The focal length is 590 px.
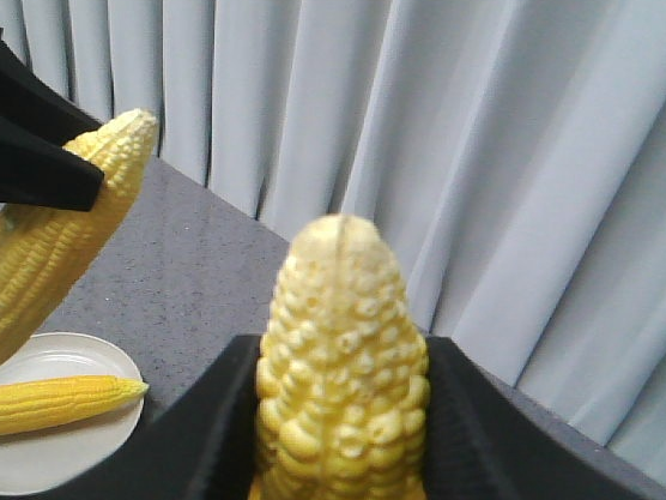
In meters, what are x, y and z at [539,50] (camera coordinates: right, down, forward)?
(0.207, -0.199, 0.589)

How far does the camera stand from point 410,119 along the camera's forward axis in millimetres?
731

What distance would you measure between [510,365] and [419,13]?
442mm

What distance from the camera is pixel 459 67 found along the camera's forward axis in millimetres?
673

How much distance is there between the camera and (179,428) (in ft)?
0.278

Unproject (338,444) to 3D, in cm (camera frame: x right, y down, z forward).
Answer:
(0.1, 3.1, 9.7)

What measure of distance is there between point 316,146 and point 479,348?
347 millimetres

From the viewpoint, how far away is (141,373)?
69.7 cm

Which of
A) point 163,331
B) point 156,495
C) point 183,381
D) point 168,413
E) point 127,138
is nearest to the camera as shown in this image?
point 156,495

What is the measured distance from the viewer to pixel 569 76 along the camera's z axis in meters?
0.588

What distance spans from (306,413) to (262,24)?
76.8 cm

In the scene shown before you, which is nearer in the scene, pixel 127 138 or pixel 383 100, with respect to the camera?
pixel 127 138

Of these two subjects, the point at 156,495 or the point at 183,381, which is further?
the point at 183,381

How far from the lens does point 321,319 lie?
0.100m

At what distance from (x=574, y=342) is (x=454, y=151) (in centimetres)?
27.2

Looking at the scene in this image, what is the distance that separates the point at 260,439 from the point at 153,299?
2.379 ft

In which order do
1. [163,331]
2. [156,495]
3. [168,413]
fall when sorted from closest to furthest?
[156,495], [168,413], [163,331]

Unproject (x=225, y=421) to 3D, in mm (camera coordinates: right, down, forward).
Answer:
(-15, 24, 86)

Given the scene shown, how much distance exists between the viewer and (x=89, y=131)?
288 mm

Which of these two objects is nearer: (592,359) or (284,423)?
(284,423)

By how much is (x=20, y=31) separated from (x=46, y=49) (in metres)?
0.088

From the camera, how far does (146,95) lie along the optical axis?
99.8 cm

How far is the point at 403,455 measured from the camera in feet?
0.334
